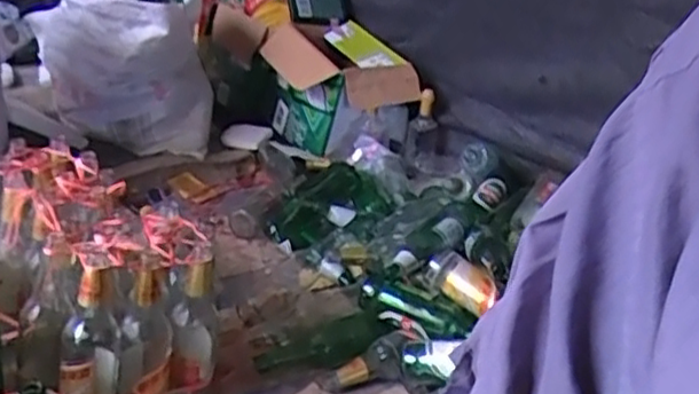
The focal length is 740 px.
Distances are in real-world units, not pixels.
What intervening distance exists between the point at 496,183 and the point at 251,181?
1.815 feet

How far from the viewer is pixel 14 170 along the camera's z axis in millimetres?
1071

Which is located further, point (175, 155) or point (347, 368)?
point (175, 155)

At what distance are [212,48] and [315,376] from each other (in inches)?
40.73

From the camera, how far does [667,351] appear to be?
0.242m

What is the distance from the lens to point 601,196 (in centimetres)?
30.1

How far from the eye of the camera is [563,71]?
57.41 inches

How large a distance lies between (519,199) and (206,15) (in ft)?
3.150

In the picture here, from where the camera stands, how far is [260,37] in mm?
1799

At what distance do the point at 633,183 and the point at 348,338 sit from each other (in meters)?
0.922

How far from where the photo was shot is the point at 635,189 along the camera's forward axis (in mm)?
291

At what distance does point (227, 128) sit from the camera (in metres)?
1.753

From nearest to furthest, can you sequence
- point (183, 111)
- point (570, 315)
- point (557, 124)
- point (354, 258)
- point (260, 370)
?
point (570, 315), point (260, 370), point (354, 258), point (557, 124), point (183, 111)

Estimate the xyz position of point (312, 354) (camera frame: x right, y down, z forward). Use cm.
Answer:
(-5.9, 24.8, 115.9)

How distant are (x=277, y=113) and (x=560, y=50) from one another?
2.234 ft

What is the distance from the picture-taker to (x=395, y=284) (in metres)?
1.204

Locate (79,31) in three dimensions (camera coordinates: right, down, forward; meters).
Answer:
(-0.534, -0.327, 1.456)

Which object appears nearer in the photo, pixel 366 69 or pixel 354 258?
pixel 354 258

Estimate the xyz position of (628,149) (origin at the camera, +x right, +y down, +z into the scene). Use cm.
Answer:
(11.2, -1.9, 29.6)

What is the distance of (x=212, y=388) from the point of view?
3.508ft

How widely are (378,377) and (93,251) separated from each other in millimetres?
488

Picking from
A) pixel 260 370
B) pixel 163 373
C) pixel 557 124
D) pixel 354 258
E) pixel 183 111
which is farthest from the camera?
pixel 183 111

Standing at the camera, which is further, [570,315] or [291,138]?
[291,138]
